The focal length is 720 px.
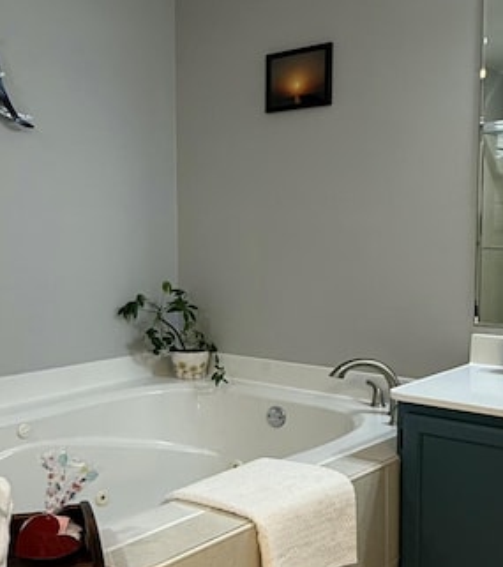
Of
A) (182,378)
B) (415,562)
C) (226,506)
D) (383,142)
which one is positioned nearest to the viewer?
(226,506)

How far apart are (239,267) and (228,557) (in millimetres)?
1652

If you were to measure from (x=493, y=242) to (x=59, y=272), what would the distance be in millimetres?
1687

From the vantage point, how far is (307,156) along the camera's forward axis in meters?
2.85

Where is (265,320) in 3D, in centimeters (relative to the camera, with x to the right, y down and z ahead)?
(6, 15, 308)

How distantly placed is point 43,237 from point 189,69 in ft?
3.40

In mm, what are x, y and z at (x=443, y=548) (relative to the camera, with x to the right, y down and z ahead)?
(531, 718, 2051)

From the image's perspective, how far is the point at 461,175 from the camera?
2.43 m

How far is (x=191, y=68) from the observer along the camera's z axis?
324 cm

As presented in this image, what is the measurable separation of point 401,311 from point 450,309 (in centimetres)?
20

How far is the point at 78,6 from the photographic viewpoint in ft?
9.53

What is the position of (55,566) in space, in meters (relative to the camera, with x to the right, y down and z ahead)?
(-0.35, 0.50, 1.36)

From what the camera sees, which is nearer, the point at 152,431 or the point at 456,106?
the point at 456,106

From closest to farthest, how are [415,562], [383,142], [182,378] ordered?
1. [415,562]
2. [383,142]
3. [182,378]

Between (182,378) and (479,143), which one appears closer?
(479,143)

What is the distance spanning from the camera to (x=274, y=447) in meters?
2.85

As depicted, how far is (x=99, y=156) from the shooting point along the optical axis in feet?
9.99

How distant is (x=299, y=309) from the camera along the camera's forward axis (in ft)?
9.71

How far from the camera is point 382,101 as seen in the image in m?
2.60

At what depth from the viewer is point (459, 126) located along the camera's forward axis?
2.42m

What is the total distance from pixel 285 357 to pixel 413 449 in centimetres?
101

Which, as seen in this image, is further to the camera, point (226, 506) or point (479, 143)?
point (479, 143)

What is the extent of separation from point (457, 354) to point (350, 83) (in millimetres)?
1073
